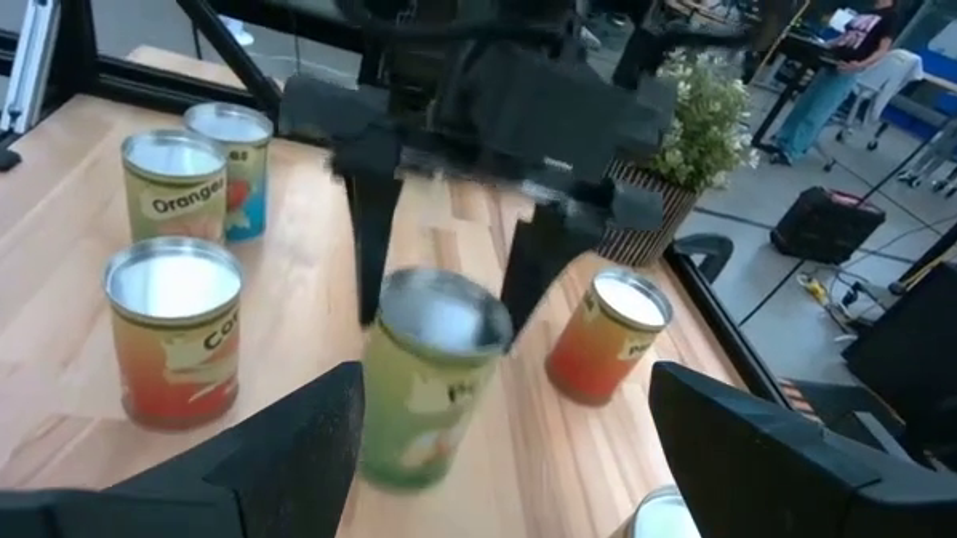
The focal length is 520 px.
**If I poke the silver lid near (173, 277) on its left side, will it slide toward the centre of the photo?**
Yes.

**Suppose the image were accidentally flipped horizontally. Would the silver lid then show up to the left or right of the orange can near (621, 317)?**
Right.

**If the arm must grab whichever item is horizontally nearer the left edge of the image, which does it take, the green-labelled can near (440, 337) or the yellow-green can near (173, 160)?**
The yellow-green can.

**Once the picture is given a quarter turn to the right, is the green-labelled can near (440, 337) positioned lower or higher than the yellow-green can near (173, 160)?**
Lower.

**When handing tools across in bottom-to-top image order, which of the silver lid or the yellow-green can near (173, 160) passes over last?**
The yellow-green can.

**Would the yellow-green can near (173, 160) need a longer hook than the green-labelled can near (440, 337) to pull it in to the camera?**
Yes.

